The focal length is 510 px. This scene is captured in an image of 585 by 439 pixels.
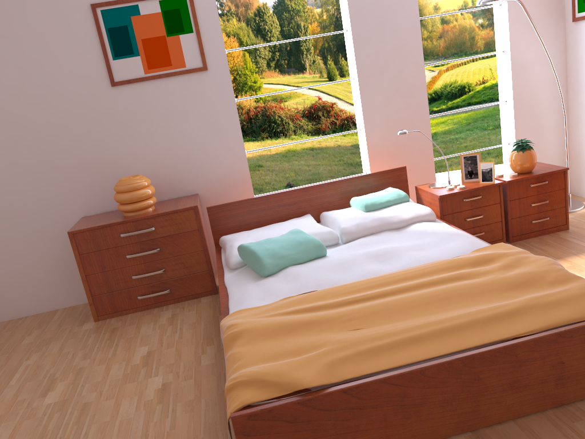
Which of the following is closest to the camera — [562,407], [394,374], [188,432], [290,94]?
[394,374]

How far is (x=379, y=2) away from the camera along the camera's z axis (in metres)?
3.54

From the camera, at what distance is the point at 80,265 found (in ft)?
10.5

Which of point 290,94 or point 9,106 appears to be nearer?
point 9,106

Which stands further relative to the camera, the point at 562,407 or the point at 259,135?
the point at 259,135

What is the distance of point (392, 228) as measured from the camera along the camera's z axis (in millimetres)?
3045

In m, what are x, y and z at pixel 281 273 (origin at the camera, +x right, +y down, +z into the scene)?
(-0.06, 0.28, 2.64)

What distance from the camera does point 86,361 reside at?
9.11ft

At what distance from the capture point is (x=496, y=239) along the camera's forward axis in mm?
3339

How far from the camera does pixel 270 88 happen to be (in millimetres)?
5585

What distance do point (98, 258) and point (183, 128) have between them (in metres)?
1.04

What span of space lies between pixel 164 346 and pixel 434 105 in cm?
422

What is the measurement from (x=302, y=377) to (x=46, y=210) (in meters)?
2.56

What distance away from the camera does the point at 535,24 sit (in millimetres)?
3506

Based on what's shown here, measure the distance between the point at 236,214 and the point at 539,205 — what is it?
2.01m

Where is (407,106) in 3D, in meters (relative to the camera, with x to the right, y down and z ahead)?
(0.85, -0.83, 3.75)

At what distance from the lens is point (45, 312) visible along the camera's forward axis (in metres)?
3.62

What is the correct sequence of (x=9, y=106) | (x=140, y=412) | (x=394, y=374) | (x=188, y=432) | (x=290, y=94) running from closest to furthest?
(x=394, y=374)
(x=188, y=432)
(x=140, y=412)
(x=9, y=106)
(x=290, y=94)

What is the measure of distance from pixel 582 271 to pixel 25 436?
2.89 meters

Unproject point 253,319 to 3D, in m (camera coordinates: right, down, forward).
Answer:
(-0.16, 0.42, 2.13)

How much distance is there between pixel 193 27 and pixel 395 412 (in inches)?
108

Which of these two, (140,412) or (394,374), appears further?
(140,412)

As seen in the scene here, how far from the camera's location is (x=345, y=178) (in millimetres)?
3878
